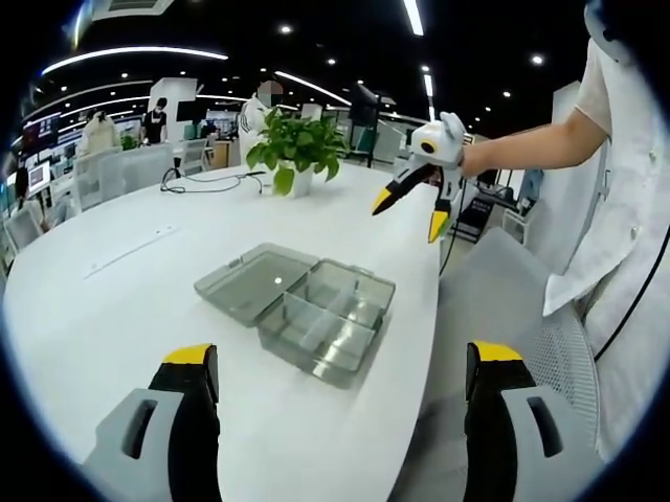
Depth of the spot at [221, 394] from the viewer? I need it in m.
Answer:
0.158 m.
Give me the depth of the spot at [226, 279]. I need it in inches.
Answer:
10.9 in.
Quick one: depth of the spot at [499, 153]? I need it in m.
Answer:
0.274 m.
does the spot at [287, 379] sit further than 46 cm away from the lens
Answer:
No.
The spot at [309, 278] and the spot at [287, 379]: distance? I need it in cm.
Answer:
13.8 cm.
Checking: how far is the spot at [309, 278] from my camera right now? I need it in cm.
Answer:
29.5 cm.
